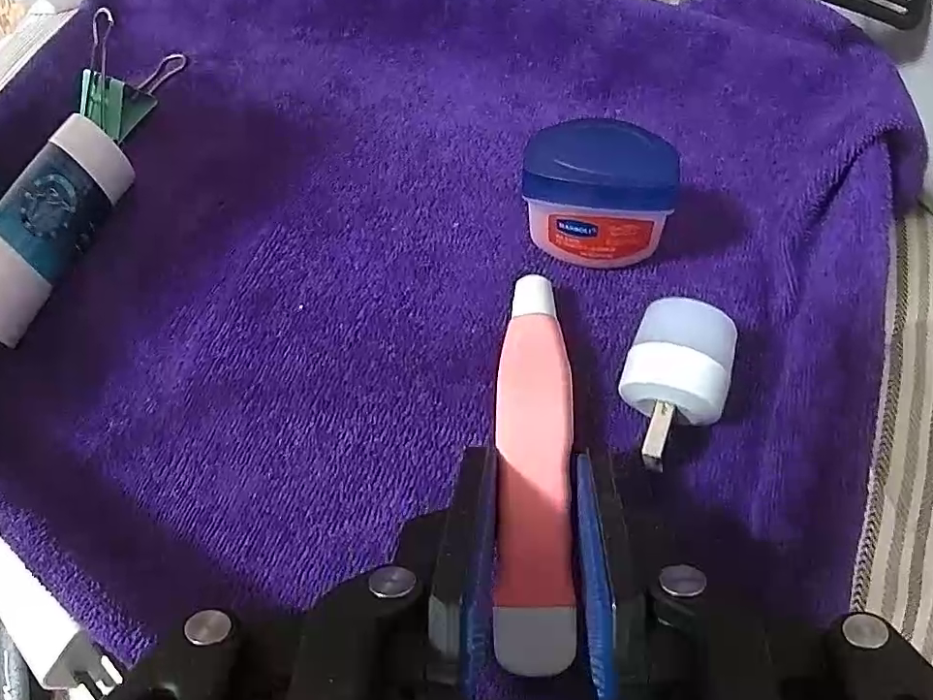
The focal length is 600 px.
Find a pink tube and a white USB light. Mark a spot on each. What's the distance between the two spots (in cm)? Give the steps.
Pink tube: at (534, 430), depth ~ 12.1 cm
White USB light: at (680, 366), depth ~ 11.7 cm
Offset across the image ~ 3.2 cm
Depth offset = 12.1 - 11.7 = 0.4 cm
Total distance = sqrt(offset across the image**2 + depth offset**2) = sqrt(3.2**2 + 0.4**2) = 3.2 cm
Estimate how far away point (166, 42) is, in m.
0.210
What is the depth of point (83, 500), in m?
0.122
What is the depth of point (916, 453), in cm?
13.2
